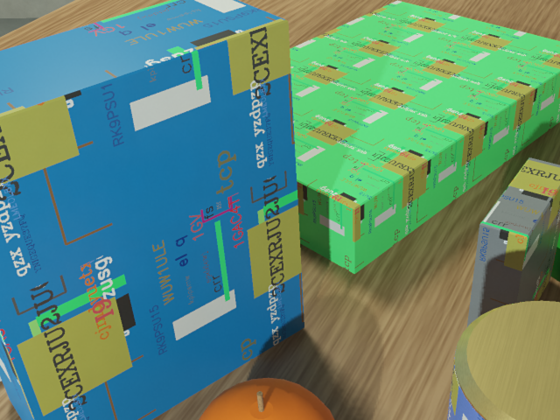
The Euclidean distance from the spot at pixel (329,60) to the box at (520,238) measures 30.8 cm.
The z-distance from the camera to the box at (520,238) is 36.6 cm.
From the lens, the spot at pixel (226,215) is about 35.7 cm away.
